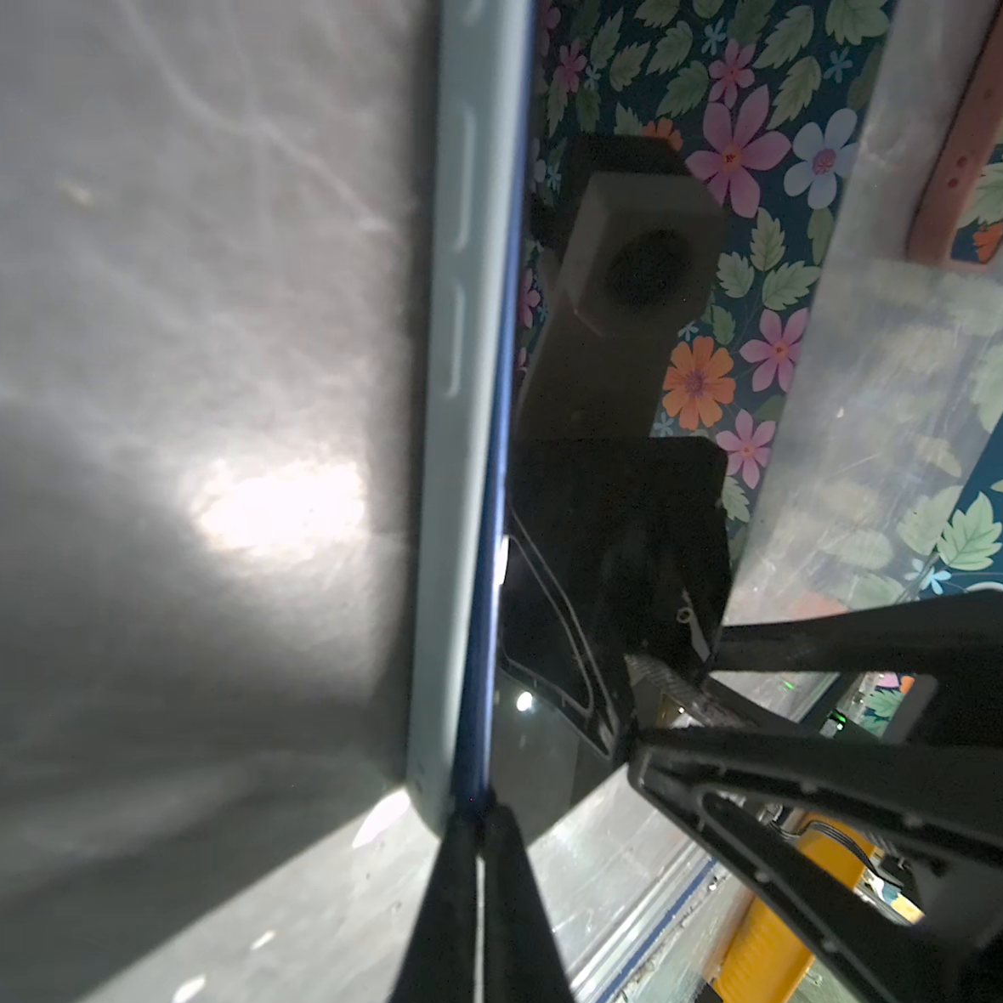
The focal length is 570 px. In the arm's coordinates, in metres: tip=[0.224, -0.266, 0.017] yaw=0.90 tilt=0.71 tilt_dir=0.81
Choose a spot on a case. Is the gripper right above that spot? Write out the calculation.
Case: pixel (451, 354)
Spot straight below the gripper: (432, 789)
Offset right in the image: about 0.003 m
Offset up in the image: about 0.074 m
Image right, in the arm's axes = (cos(yaw), sin(yaw)) = (cos(0.90), sin(0.90)) = (0.622, 0.783)
Image up, in the arm's axes = (-sin(yaw), cos(yaw)) = (-0.783, 0.622)
Move = offset right * image right + offset up * image up = 0.003 * (0.622, 0.783) + 0.074 * (-0.783, 0.622) = (-0.056, 0.048) m
Goal = tip + move = (0.224, -0.266) + (-0.056, 0.048) = (0.168, -0.218) m
Length of the move = sqrt((-0.056)^2 + 0.048^2) = 0.074 m
Lined up (within 0.02 m)? 0.074 >= 0.02, so no
